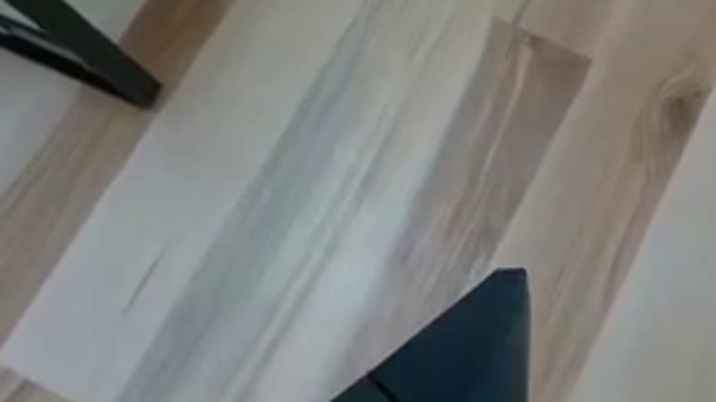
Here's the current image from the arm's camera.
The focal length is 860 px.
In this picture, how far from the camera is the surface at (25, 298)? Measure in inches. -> Estimated at 12.6 inches.
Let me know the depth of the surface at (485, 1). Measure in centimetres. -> It's 31.7 centimetres away.
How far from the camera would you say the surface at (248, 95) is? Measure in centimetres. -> Approximately 32.5 centimetres.
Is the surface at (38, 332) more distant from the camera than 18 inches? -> nope
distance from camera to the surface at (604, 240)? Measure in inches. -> Its depth is about 11.2 inches.
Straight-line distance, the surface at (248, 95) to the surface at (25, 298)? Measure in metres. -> Roughly 0.100 metres.
